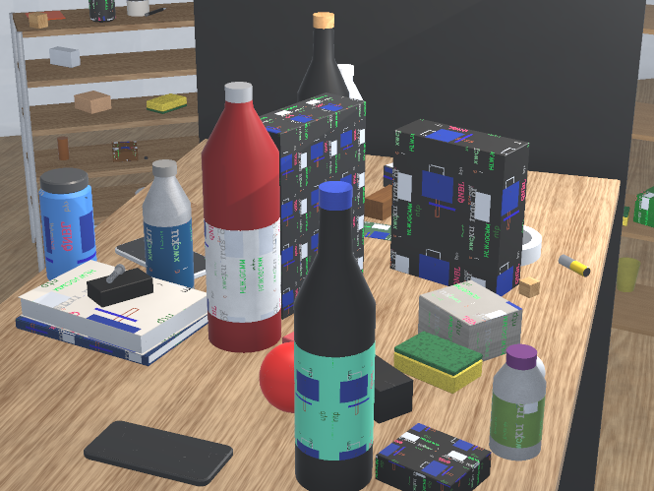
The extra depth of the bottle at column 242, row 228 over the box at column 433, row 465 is 0.7 feet.
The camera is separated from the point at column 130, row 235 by 5.7 feet.
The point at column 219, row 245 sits 4.5 feet from the camera.
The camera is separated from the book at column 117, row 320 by 4.6 feet.
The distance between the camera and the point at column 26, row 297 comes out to 4.8 feet.
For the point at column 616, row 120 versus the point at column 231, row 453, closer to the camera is the point at column 231, row 453.
